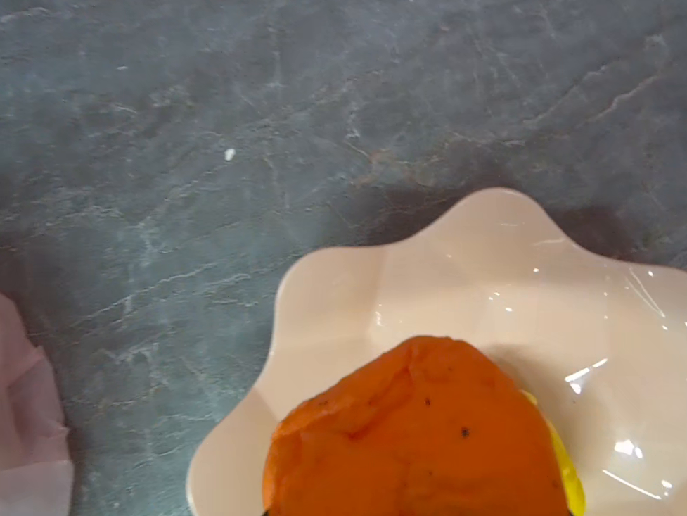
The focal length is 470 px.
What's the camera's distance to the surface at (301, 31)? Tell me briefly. That's 0.321 m.
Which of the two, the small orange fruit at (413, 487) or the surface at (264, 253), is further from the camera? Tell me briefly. the surface at (264, 253)
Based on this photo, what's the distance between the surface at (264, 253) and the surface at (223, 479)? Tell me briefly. Somewhere around 0.125 m.
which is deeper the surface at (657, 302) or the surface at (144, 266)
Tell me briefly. I'd go with the surface at (144, 266).
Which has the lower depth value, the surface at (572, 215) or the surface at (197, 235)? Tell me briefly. It looks like the surface at (572, 215) is nearer.
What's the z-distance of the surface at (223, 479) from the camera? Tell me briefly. 0.218 m or so.
